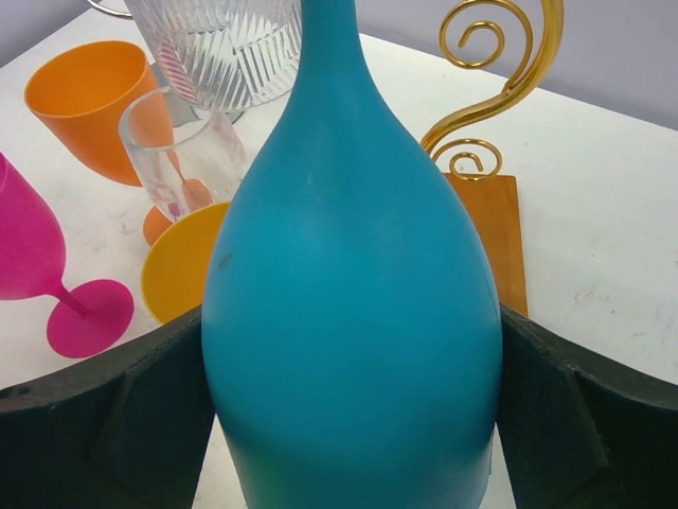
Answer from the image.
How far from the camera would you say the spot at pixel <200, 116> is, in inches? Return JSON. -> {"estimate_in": 11}
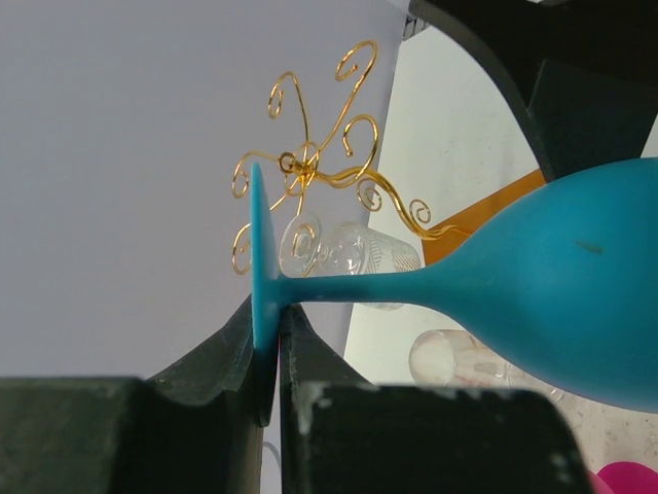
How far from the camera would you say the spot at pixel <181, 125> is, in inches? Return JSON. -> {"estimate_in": 26}
